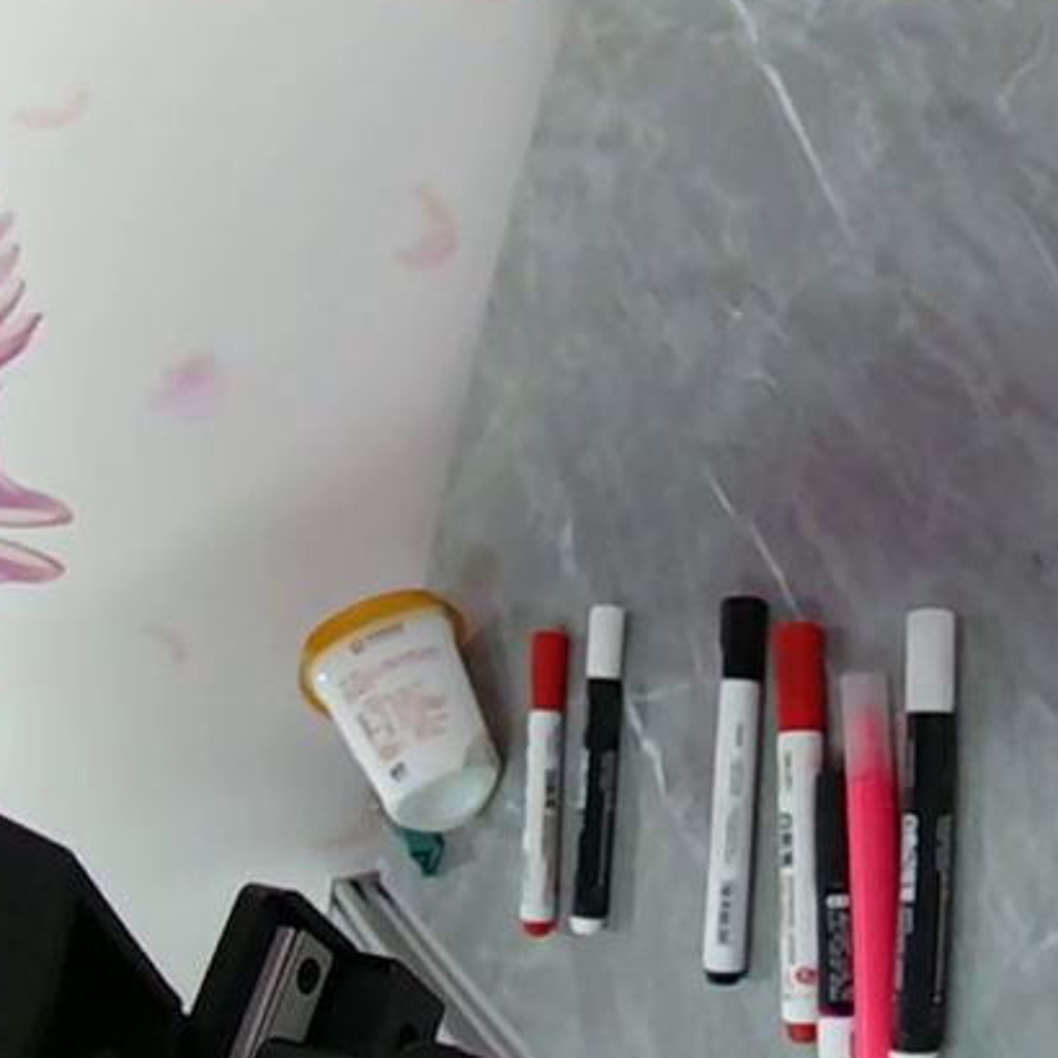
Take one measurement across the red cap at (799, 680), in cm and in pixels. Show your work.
Real span ≈ 3.6 cm
Endpoints: (799, 623), (799, 728)
Span in the image = 728 - 623 = 105 px
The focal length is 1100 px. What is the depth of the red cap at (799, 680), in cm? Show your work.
Distance from the camera = focal length * real span / span in the image = 1100 * 3.6 / 105 = 37.7 cm
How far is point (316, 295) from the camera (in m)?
0.657
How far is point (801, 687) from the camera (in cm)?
37.3
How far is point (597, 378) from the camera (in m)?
0.539
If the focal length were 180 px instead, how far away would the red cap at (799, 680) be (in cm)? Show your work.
Distance from the camera = focal length * real span / span in the image = 180 * 3.6 / 105 = 6.2 cm
